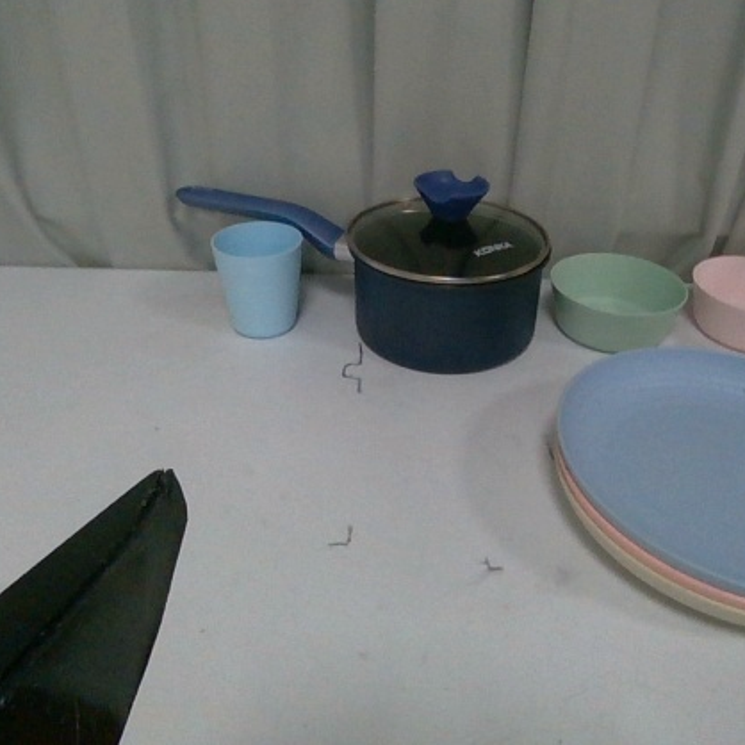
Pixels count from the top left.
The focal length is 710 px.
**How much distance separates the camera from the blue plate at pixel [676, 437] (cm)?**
49.2 centimeters

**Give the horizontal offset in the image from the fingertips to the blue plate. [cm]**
right by 18.7 centimeters

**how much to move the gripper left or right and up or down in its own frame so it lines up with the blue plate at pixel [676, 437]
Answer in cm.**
right by 18.7 centimeters and down by 24.3 centimeters

